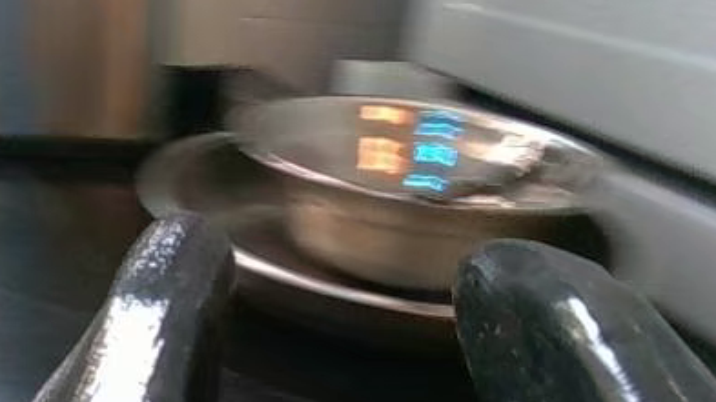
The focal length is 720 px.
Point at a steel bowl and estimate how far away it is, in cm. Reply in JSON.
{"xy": [365, 150], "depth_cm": 33.4}
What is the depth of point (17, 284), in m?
0.268
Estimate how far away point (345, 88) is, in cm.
62.4
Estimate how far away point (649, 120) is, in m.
0.358
